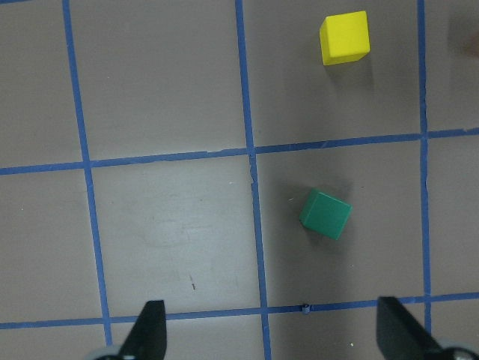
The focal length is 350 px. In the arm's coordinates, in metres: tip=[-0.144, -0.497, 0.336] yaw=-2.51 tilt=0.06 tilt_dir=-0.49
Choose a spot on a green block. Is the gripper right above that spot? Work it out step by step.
Green block: pixel (325, 214)
Going straight down, the gripper lands at: (258, 206)
Offset right in the picture ≈ 0.086 m
Offset up in the picture ≈ -0.005 m
Picture right, in the arm's axes = (cos(yaw), sin(yaw)) = (cos(-2.51), sin(-2.51)) = (-0.807, -0.590)
Picture up, in the arm's axes = (-sin(yaw), cos(yaw)) = (0.590, -0.807)
Move = offset right × picture right + offset up × picture up = 0.086 × (-0.807, -0.590) + (-0.005) × (0.590, -0.807) = (-0.072, -0.047) m
New position = tip + move = (-0.144, -0.497) + (-0.072, -0.047) = (-0.216, -0.544) m
Distance to move = √((-0.072)² + (-0.047)²) = 0.086 m
Lined up (within 0.02 m)? 0.086 ≥ 0.02, so no
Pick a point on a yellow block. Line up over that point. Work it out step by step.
Yellow block: pixel (343, 33)
Going straight down, the gripper lands at: (258, 206)
Offset right in the picture ≈ 0.107 m
Offset up in the picture ≈ 0.219 m
Picture right, in the arm's axes = (cos(yaw), sin(yaw)) = (cos(-2.51), sin(-2.51)) = (-0.807, -0.590)
Picture up, in the arm's axes = (-sin(yaw), cos(yaw)) = (0.590, -0.807)
Move = offset right × picture right + offset up × picture up = 0.107 × (-0.807, -0.590) + 0.219 × (0.590, -0.807) = (0.043, -0.240) m
New position = tip + move = (-0.144, -0.497) + (0.043, -0.240) = (-0.101, -0.737) m
Distance to move = √(0.043² + (-0.240)²) = 0.244 m
Lined up to begin with (within 0.02 m)? 0.244 ≥ 0.02, so no
